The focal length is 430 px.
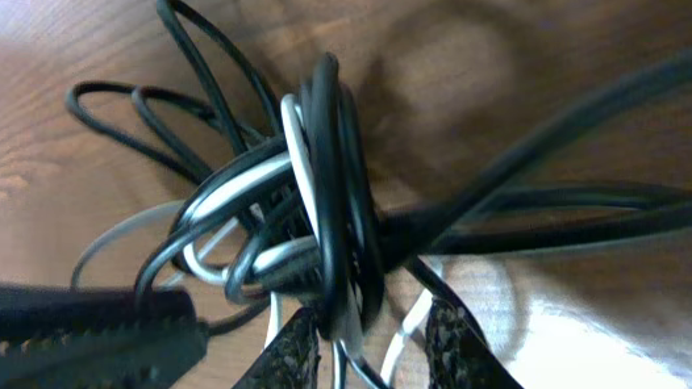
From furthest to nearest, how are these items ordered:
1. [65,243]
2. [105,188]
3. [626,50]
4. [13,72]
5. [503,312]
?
[13,72]
[65,243]
[105,188]
[503,312]
[626,50]

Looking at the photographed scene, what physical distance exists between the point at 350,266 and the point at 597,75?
78mm

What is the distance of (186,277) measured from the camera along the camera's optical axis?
225mm

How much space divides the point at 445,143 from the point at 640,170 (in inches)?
2.04

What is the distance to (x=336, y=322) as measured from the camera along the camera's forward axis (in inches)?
3.66

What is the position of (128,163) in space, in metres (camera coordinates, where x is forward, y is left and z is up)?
(0.256, 0.128, 0.018)

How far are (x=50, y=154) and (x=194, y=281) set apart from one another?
199mm

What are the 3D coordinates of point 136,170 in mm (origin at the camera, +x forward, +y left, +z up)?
(251, 121, 14)

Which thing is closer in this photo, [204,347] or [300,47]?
[204,347]

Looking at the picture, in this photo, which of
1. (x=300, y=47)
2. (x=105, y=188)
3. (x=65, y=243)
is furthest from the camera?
(x=65, y=243)

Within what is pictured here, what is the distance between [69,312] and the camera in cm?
11.7

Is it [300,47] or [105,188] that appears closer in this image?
[300,47]

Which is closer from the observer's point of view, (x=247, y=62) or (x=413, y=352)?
(x=413, y=352)

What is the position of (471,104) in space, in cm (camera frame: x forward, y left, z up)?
(12.4, -3.7, 2.7)

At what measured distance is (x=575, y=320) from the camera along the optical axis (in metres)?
0.11

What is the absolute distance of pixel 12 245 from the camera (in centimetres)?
40.3

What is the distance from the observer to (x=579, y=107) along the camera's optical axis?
0.10 metres

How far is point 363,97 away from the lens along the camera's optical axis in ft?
0.49

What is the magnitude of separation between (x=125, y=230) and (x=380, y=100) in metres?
0.20

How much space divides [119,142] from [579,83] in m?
0.25

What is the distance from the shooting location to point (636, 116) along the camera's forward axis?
0.10 m

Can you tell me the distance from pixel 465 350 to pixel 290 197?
62 mm

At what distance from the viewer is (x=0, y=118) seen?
402mm
